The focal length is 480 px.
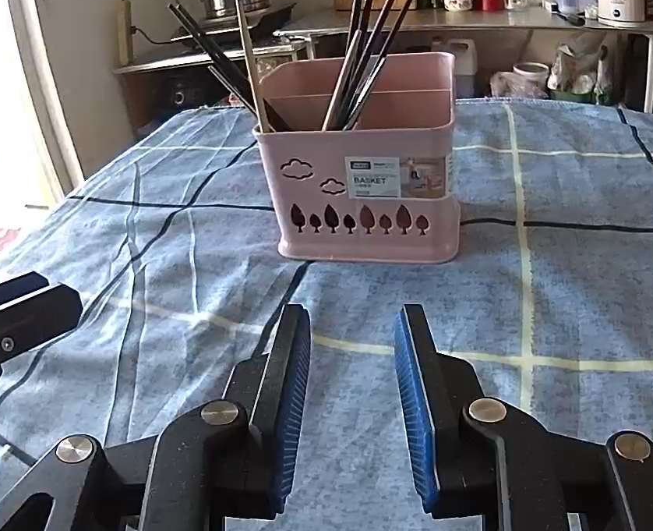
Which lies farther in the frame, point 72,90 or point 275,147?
point 72,90

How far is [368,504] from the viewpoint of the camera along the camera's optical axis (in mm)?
217

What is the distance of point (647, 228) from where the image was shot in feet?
1.121

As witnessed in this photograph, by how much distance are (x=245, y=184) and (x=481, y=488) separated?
0.468 metres

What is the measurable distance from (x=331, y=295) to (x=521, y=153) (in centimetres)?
28.5

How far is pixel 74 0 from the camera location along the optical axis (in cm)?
125.2

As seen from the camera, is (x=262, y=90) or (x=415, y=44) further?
(x=415, y=44)

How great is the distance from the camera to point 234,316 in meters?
0.343

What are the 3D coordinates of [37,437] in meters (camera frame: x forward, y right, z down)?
(0.261, -0.189, 0.120)

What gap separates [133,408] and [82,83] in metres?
1.486

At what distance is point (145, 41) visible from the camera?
1.590m

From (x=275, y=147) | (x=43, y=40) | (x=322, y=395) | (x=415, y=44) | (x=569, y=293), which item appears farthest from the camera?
(x=415, y=44)

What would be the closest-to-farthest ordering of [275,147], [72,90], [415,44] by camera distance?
1. [275,147]
2. [72,90]
3. [415,44]

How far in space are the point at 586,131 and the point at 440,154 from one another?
12.59 inches

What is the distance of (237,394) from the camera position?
9.6 cm

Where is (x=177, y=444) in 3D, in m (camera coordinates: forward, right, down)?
(0.075, -0.025, 0.031)

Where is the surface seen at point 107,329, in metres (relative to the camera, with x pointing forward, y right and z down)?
(0.346, -0.171, 0.054)

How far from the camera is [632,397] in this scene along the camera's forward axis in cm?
22.6

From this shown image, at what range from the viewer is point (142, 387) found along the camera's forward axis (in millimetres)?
297

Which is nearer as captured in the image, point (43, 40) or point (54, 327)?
point (54, 327)

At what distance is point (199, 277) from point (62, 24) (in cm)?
138.4

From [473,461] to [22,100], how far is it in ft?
5.652

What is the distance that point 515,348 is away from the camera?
278mm
